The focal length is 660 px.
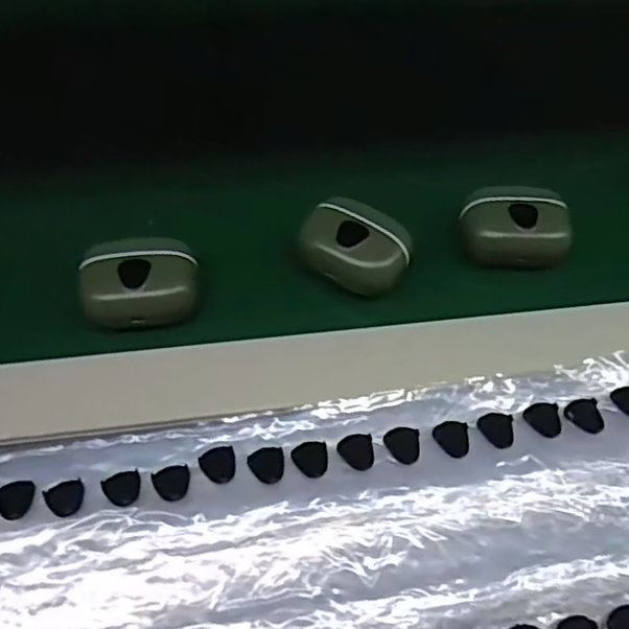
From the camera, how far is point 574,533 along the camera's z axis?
0.28 m

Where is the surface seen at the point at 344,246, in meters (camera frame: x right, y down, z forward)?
(0.016, -0.036, 0.346)

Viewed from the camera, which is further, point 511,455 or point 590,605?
point 511,455

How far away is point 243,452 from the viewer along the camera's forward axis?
11.57 inches

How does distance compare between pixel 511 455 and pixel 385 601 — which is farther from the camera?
pixel 511 455

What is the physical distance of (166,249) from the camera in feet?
1.11

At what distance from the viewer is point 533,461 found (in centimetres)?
29.4

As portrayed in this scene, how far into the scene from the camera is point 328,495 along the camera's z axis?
0.28 meters

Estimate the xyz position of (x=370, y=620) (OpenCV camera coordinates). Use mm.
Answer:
(22, 120, 259)

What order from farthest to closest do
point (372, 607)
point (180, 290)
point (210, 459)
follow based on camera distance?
point (180, 290) > point (210, 459) > point (372, 607)

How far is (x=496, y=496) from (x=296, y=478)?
8.7cm

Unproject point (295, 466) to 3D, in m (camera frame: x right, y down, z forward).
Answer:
(-0.008, 0.067, 0.291)

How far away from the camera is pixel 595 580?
0.27 meters

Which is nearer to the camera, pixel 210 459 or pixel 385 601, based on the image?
pixel 385 601

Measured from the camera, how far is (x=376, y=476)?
0.29 meters

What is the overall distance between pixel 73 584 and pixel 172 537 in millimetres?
41

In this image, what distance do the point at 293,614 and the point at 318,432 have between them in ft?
0.25

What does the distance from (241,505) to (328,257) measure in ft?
0.44

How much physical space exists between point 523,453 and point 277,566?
0.12 meters

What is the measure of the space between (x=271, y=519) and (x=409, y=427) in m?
0.07

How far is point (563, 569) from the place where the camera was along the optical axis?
270 mm

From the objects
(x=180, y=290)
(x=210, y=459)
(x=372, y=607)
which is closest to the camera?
(x=372, y=607)

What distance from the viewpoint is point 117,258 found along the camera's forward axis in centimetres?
33.1
